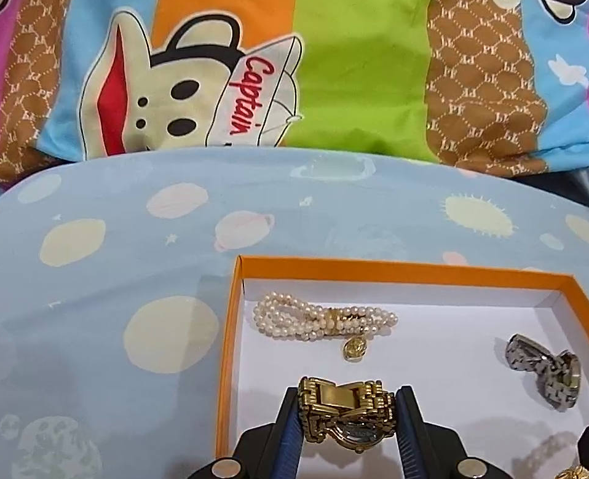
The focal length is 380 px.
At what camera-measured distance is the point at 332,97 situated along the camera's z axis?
35.2cm

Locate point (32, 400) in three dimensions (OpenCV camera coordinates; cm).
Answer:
(-13.4, 7.1, 14.1)

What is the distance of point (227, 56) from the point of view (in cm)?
32.4

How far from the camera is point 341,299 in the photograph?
195mm

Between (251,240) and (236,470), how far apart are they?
0.172 meters

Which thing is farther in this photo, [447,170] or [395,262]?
[447,170]

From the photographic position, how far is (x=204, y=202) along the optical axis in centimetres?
26.5

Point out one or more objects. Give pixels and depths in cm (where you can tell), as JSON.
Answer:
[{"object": "orange-rimmed white box", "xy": [232, 355], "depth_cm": 15.2}, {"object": "bright striped cartoon blanket", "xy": [347, 34], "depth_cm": 33.2}, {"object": "pale blue pillow", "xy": [58, 341], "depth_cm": 16.9}, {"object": "gold watch", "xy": [345, 409], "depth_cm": 10.9}, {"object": "silver watch", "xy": [546, 370], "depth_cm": 16.0}, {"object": "pearl bracelet", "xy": [323, 323]}]

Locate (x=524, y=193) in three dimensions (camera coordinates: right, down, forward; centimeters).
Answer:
(22.7, -5.5, 32.9)

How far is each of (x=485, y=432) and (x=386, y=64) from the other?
1.104ft

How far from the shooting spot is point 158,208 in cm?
25.8

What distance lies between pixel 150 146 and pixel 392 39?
0.832 feet

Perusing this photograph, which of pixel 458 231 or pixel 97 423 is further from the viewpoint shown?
pixel 458 231

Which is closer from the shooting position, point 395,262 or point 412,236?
point 395,262

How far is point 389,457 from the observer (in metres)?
0.134

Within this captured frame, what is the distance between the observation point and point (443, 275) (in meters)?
0.192

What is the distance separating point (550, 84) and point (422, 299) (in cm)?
36.2

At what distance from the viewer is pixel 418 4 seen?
335 mm
